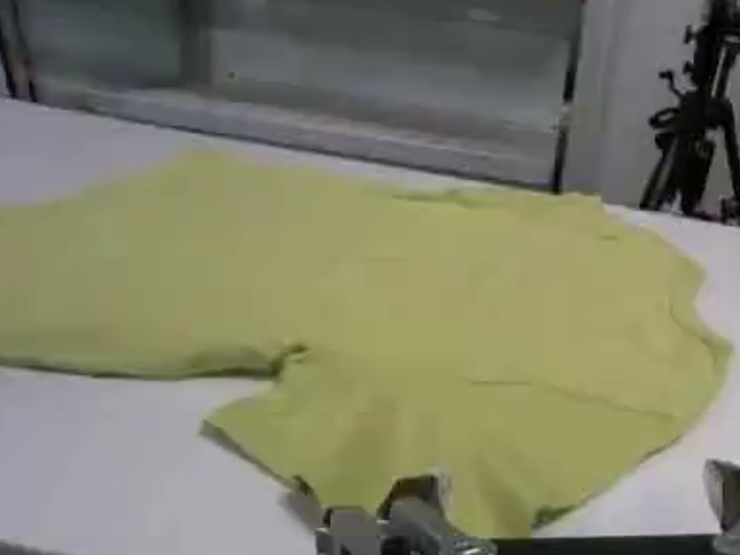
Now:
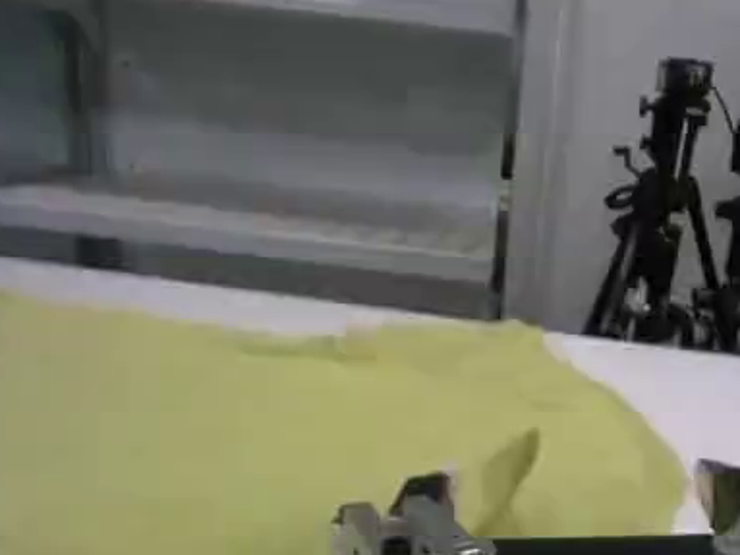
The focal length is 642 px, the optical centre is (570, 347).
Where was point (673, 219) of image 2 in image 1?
[708, 135]
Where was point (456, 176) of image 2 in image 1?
[517, 95]
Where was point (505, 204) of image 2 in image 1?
[566, 120]
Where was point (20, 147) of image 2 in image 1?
[145, 56]
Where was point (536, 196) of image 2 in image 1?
[592, 115]
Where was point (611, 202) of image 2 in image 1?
[654, 122]
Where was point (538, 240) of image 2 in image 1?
[586, 158]
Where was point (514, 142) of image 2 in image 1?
[576, 68]
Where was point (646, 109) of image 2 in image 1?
[690, 37]
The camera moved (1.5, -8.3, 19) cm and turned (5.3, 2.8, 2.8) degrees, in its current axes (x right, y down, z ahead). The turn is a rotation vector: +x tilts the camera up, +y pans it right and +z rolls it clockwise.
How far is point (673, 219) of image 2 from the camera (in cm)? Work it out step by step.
In image 1: (708, 135)
Lens distortion: small
Corrected for the turn = (708, 135) rotated by (-5.3, -2.8, -2.8) degrees = (664, 195)
Shift in y = 195 - 219 = -24 px
Pixels from centre = 195 - 347 = -152 px
Depth = (focal length · move down - pixels from centre · move ahead) / shift = (642 · (-8.3) - (-152) · 19) / (-24) = (-5328.6 - (-2888)) / (-24) = -2440.6 / (-24) = 101.7 cm
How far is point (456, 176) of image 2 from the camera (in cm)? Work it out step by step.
In image 1: (517, 95)
Lens distortion: small
Corrected for the turn = (517, 95) rotated by (-5.3, -2.8, -2.8) degrees = (477, 164)
Shift in x = 477 - 456 = 21 px
Pixels from centre = 477 - 570 = -93 px
Depth = (focal length · move right - pixels from centre · move ahead) / shift = (642 · 1.5 - (-93) · 19) / 21 = (963 - (-1767)) / 21 = 2730 / 21 = 130.0 cm
